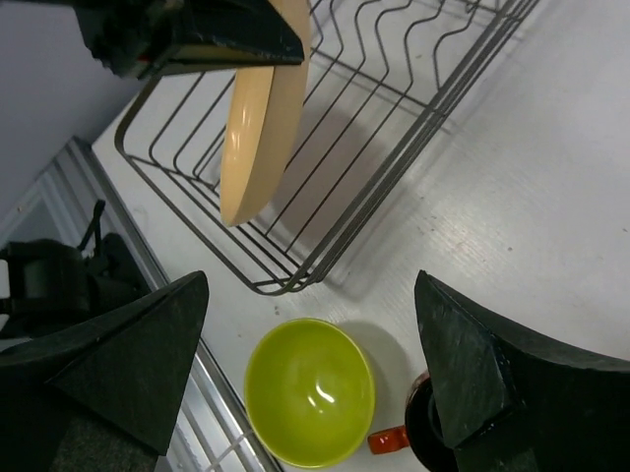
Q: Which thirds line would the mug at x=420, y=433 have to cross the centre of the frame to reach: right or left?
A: Left.
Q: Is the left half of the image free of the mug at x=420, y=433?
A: Yes.
